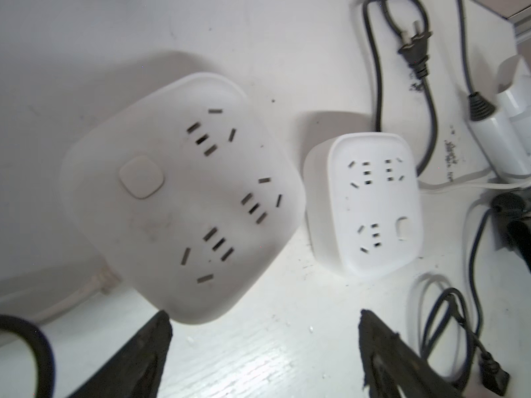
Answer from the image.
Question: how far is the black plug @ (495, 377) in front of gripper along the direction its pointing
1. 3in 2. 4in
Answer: 1

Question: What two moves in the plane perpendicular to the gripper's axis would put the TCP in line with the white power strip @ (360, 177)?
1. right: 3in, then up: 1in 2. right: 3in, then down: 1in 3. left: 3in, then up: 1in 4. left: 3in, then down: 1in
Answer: 1

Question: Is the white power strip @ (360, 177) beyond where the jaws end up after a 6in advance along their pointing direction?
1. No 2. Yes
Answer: 1

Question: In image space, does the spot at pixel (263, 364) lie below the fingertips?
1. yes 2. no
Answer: 1

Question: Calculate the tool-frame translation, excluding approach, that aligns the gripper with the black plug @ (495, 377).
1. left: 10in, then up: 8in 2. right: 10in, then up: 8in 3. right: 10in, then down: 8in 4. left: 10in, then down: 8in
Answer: 3

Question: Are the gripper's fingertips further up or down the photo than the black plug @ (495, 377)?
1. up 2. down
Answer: 1

